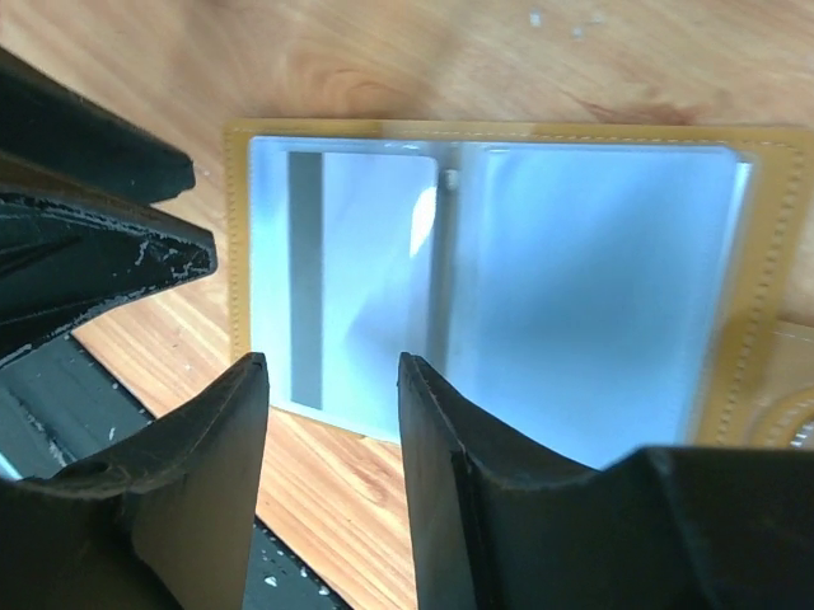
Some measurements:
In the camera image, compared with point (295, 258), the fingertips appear lower.
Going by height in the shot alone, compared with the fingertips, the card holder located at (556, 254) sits higher.
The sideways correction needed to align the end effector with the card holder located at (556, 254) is 6.3 centimeters to the right.
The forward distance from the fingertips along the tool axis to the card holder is 1.6 centimeters.
